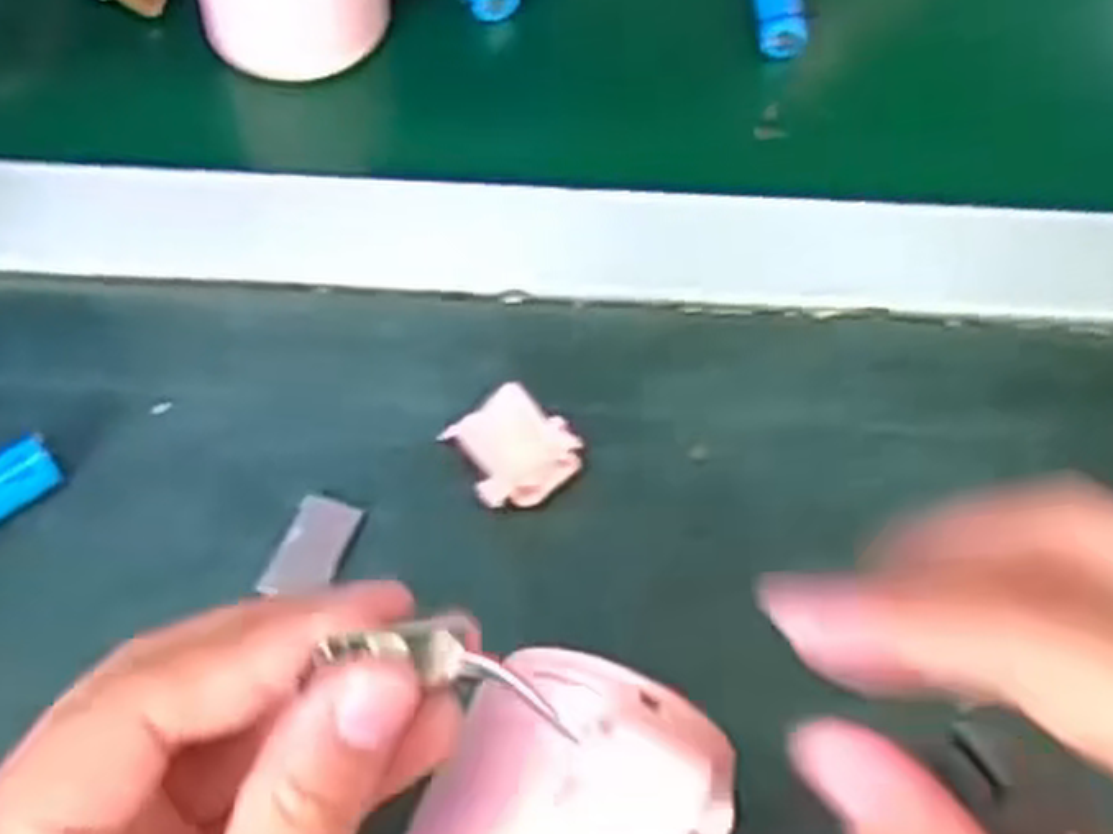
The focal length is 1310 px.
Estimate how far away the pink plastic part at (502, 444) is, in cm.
34.7
